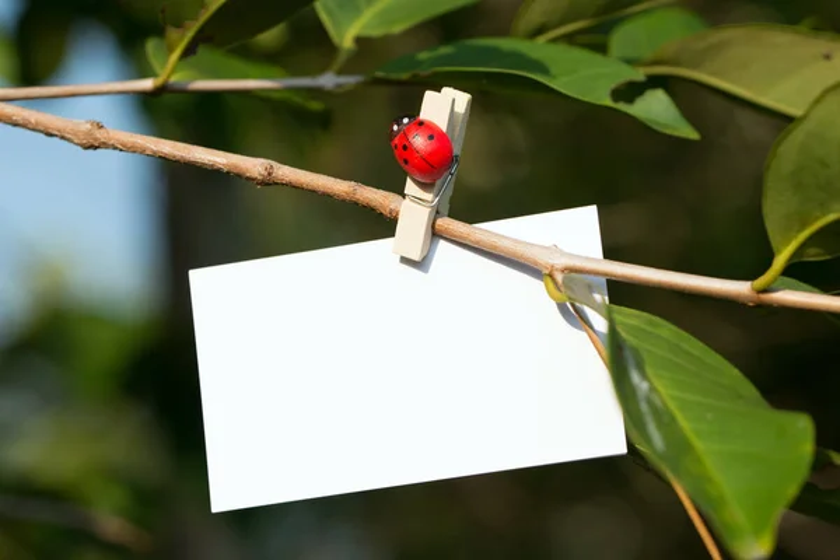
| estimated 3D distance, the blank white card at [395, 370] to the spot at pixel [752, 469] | 8.4 centimeters |
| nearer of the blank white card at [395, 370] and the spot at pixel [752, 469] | the spot at pixel [752, 469] |
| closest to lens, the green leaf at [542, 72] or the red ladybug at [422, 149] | the red ladybug |
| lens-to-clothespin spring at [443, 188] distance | 27.0 centimeters |
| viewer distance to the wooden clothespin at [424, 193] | 26.9 centimeters |
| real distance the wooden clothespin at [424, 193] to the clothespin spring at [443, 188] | 0.4 centimeters |
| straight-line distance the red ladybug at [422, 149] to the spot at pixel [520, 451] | 6.6 centimeters |
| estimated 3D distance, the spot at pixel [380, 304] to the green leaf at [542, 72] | 7.1 centimeters |
